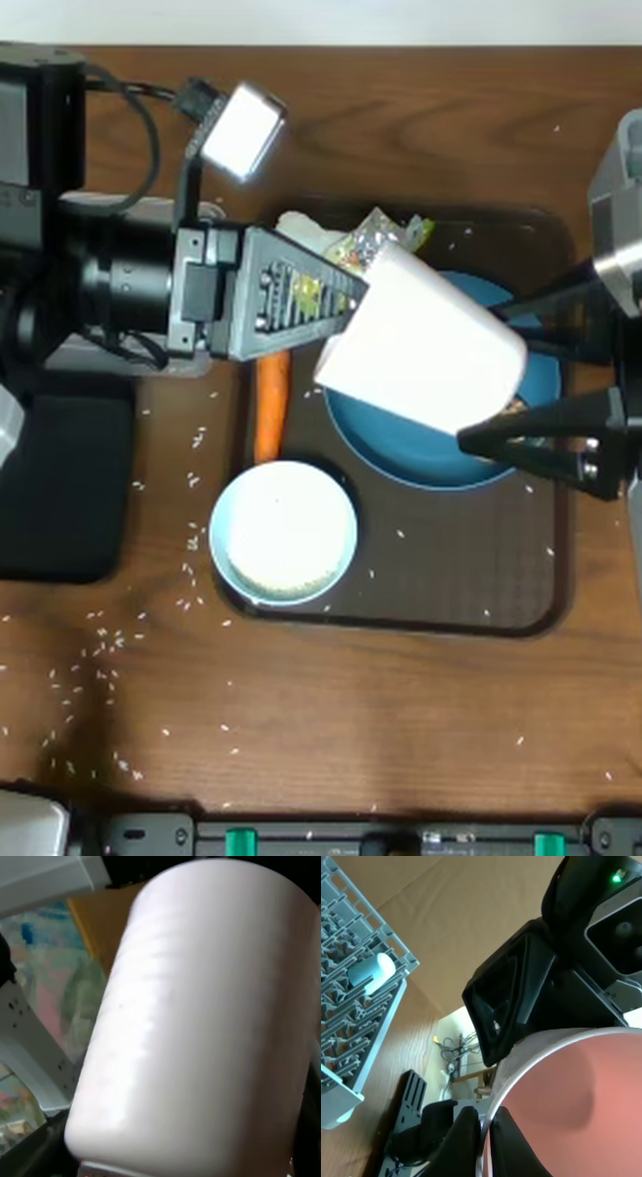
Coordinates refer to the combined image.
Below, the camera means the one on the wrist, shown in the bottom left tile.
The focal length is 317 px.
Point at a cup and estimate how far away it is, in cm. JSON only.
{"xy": [199, 1013], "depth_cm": 7.2}
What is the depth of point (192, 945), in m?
0.07
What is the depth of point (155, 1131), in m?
0.07
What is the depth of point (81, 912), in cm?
86.3
